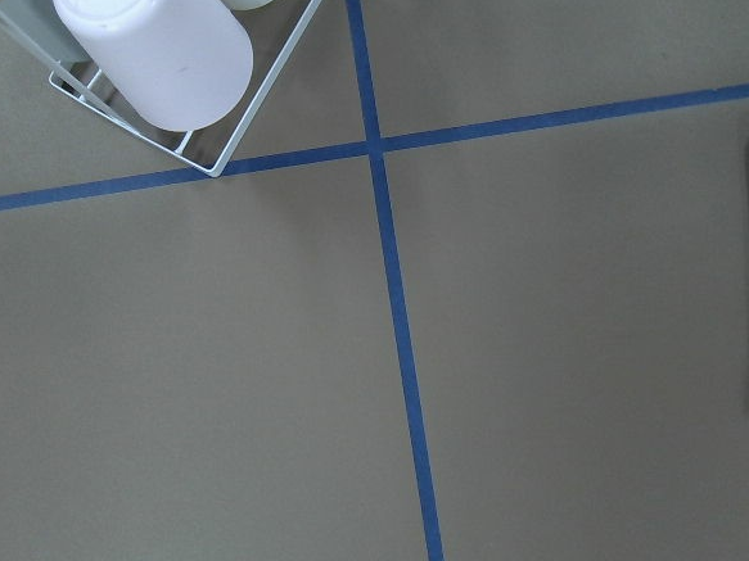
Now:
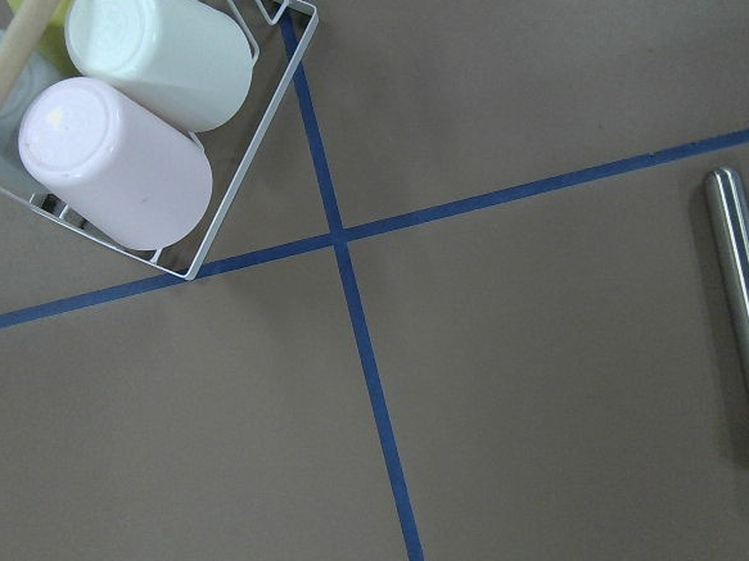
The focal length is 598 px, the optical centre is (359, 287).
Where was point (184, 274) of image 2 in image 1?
[209, 168]
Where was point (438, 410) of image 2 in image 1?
[461, 335]
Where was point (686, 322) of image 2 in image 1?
[727, 270]
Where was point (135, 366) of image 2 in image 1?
[151, 261]
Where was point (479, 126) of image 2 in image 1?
[536, 41]
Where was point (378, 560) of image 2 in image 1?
[385, 477]
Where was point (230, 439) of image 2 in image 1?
[245, 344]
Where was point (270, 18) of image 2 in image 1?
out of view
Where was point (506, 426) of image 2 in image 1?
[529, 358]
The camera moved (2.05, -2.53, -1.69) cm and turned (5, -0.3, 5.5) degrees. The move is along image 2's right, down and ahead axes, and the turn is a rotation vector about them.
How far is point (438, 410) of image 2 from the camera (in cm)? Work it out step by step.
In image 1: (461, 335)
Lens distortion: small
With the camera's turn undone = (461, 335) rotated by (-5, 0.3, -5.5) degrees = (472, 378)
Parallax in x = 472 - 438 = 34 px
Pixels from centre = 472 - 359 = 113 px
Depth = (focal length * move right - pixels from centre * move ahead) / parallax = (598 * 2.05 - 113 * (-1.69)) / 34 = (1225.9 - (-190.97)) / 34 = 1416.87 / 34 = 41.7 cm
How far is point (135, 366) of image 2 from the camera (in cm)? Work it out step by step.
In image 1: (151, 261)
Lens distortion: small
With the camera's turn undone = (151, 261) rotated by (-5, 0.3, -5.5) degrees = (155, 333)
Parallax in y = 333 - 366 = -33 px
Pixels from centre = 333 - 287 = 46 px
Depth = (focal length * move down - pixels from centre * move ahead) / parallax = (598 * (-2.53) - 46 * (-1.69)) / (-33) = (-1512.94 - (-77.74)) / (-33) = -1435.2 / (-33) = 43.5 cm
